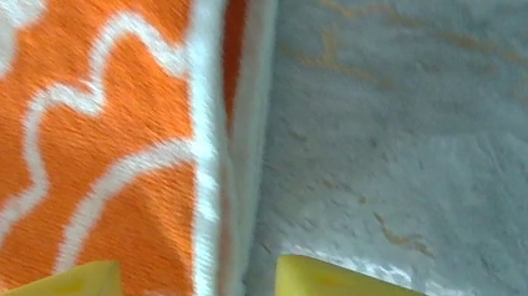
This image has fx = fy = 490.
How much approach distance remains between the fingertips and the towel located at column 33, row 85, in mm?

63 mm

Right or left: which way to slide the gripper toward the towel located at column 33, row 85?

left

